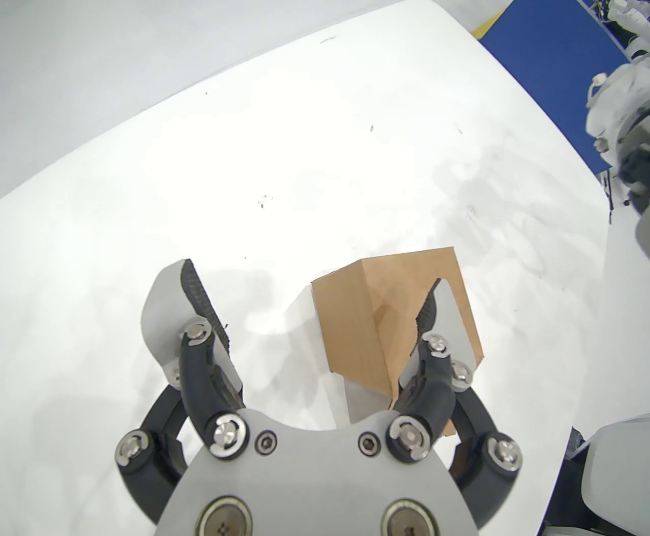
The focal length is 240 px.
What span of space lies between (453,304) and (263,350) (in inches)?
5.72

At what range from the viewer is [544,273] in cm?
33.2

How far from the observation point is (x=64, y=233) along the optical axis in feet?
0.56

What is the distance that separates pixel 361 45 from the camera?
1.074ft

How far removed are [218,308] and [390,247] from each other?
17.9 centimetres

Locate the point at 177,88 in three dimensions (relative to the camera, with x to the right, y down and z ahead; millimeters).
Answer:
(-588, -791, 982)

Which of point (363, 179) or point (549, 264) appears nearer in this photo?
point (363, 179)

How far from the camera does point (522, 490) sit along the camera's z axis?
23.7 centimetres

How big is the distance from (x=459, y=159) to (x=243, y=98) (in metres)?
0.29

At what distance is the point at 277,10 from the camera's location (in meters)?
1.28

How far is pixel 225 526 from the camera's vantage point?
48mm

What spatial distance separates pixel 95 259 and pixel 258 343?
13.8 centimetres

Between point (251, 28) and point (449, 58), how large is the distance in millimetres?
1332

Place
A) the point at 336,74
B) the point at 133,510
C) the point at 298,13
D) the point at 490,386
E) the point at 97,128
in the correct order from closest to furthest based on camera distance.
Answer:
the point at 133,510, the point at 490,386, the point at 336,74, the point at 97,128, the point at 298,13

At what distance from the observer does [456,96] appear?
371 millimetres

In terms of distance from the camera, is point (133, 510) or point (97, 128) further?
point (97, 128)

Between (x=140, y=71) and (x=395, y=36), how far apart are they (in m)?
1.15

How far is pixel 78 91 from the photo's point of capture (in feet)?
2.79

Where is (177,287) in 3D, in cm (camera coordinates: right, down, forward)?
(-5.0, 0.5, 8.7)

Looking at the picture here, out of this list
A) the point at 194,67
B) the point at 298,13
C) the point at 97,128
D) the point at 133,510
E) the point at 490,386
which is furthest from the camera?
the point at 298,13

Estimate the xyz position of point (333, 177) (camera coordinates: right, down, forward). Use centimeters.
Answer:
(1.8, -10.3, 25.7)

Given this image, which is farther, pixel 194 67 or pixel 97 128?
pixel 194 67

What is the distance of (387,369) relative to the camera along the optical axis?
0.438 ft
